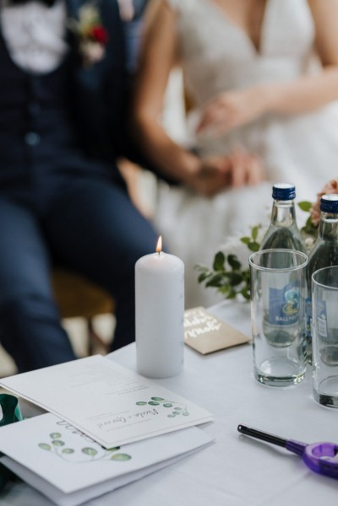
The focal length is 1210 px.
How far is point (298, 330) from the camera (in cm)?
144.2
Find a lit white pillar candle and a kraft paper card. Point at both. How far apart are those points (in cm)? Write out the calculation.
Lit white pillar candle: pixel (159, 314), depth ~ 143.2 cm
Kraft paper card: pixel (209, 331), depth ~ 155.2 cm
Offset in the image plane ~ 7.0 cm
Depth offset = 155.2 - 143.2 = 12.0 cm
Straight-line distance = sqrt(offset in the image plane**2 + depth offset**2) = sqrt(7.0**2 + 12.0**2) = 13.9 cm
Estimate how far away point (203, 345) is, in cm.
151.9
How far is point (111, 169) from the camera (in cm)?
223.1
